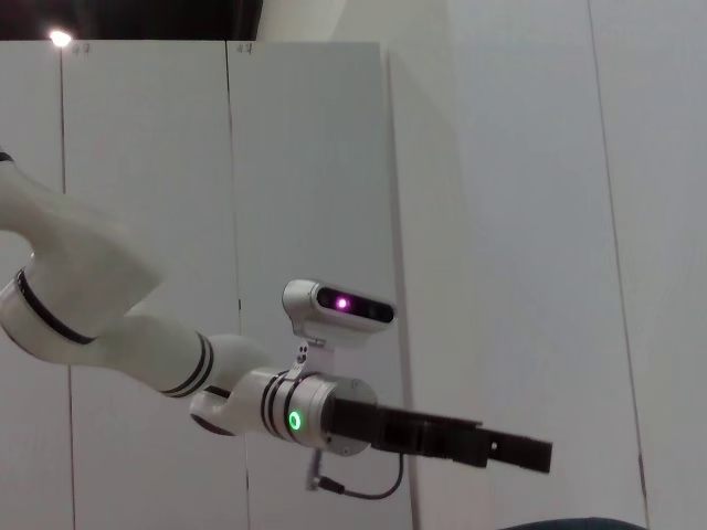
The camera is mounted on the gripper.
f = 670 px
What's the range from the camera to pixel (305, 140)? Answer in cm. Answer in JSON.
Answer: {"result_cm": 139}
Depth to pixel (204, 242), please. Answer in cm. Answer in JSON.
Answer: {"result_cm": 136}
Compare the depth of pixel (685, 396) and pixel (134, 504); which is closer to the camera? Answer in JSON.
Answer: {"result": "pixel (685, 396)"}
